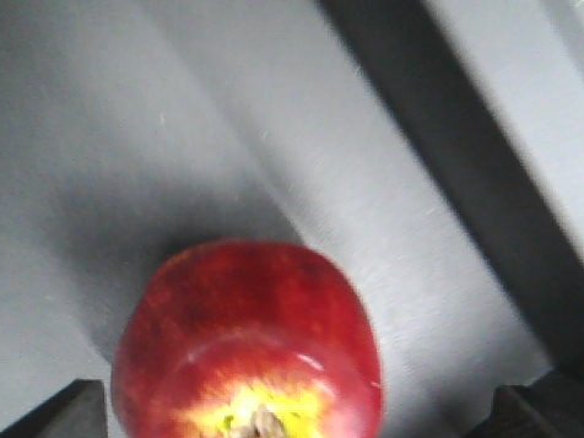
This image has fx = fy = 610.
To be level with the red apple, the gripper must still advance 1.8 cm.
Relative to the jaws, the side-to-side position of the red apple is 1.3 cm to the left.
